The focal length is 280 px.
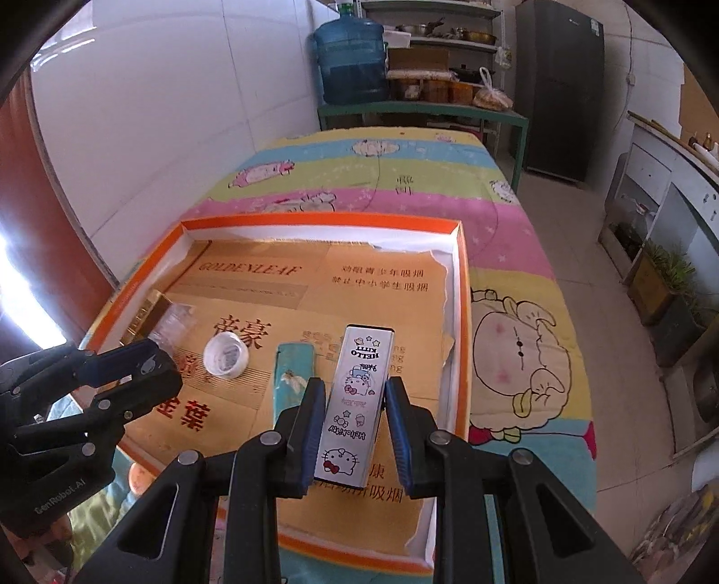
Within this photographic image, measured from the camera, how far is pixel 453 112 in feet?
2.48

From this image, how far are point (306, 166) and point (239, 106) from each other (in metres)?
0.28

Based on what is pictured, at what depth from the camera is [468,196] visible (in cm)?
29.2

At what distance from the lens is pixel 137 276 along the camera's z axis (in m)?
0.21

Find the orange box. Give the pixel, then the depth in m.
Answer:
(315, 219), 0.229 m

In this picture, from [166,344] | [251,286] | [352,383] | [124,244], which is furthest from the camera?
[124,244]

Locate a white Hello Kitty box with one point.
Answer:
[354, 405]

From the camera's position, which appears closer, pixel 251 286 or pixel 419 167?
pixel 251 286

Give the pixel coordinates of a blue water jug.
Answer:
(351, 58)

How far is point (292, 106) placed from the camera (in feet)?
2.14

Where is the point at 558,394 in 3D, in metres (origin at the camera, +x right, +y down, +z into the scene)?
(0.129, 0.051, 0.136)

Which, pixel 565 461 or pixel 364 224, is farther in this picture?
pixel 364 224

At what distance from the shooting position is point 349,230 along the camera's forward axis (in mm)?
229

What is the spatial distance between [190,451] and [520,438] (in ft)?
0.52

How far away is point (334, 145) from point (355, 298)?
0.42m

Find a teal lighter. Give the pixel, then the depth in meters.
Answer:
(291, 378), 0.146 meters

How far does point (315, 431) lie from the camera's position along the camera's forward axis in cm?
9.4

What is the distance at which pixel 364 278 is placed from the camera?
0.21 metres

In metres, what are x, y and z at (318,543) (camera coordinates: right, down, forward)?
(-0.018, 0.112, 0.099)

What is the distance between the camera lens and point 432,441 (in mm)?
76

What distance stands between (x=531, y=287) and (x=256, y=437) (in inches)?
8.63
